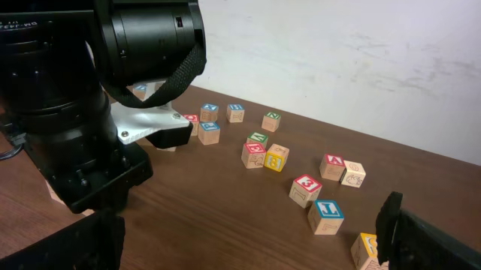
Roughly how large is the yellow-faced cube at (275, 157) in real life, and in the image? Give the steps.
Real span ≈ 4.0 cm
Edge pixels: (272, 168), (280, 146)
Span in pixels = √((280 − 272)² + (168 − 146)²) = 23 px
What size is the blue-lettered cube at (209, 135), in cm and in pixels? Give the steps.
Real span ≈ 4.0 cm
Edge pixels: (209, 122), (209, 144)
Span in pixels = 144 − 122 = 22 px
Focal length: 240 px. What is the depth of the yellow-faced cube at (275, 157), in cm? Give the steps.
Distance from the camera = focal length × real span / span in pixels = 240 × 4.0 / 23 = 41.7 cm
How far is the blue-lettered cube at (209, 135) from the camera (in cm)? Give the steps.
Distance from the camera = focal length × real span / span in pixels = 240 × 4.0 / 22 = 43.6 cm
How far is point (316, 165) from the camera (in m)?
0.440
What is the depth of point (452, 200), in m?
0.410
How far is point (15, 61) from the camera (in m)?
0.119
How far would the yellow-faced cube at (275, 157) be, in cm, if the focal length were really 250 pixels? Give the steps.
Distance from the camera = focal length × real span / span in pixels = 250 × 4.0 / 23 = 43.5 cm
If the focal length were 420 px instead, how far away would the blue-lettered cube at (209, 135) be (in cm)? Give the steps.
Distance from the camera = focal length × real span / span in pixels = 420 × 4.0 / 22 = 76.4 cm
